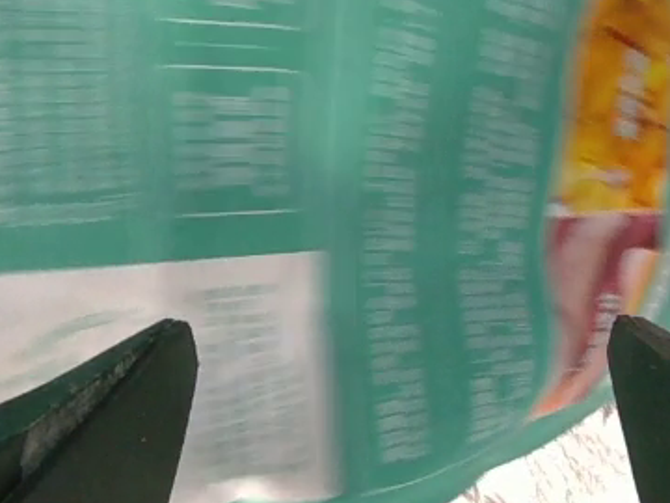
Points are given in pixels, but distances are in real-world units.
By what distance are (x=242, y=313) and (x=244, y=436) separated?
0.079ft

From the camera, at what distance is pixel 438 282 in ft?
0.570

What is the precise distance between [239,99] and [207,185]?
0.017 m

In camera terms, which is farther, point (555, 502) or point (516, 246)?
point (555, 502)

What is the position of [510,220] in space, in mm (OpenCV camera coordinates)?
(39, -7, 176)

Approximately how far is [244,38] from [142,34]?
0.060 feet

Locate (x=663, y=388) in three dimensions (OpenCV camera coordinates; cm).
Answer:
(4.9, 2.1, 11.7)

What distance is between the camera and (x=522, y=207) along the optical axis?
6.94 inches

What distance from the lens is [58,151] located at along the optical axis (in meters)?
0.148

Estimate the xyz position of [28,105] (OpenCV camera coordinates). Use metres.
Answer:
(-0.053, -0.026, 0.145)

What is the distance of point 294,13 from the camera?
0.151 metres

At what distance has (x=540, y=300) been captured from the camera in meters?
0.181

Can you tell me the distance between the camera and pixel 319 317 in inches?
6.59

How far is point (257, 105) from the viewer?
0.510 feet

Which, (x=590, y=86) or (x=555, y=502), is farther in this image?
(x=555, y=502)

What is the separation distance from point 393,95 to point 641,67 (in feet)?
0.195

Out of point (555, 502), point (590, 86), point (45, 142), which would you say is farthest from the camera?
point (555, 502)

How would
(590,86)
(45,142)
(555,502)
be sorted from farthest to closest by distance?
1. (555,502)
2. (590,86)
3. (45,142)

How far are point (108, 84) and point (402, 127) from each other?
0.056m

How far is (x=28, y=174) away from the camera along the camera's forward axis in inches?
5.76

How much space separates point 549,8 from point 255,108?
2.47 inches

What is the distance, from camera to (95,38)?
146 mm

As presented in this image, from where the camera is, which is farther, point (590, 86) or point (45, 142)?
point (590, 86)
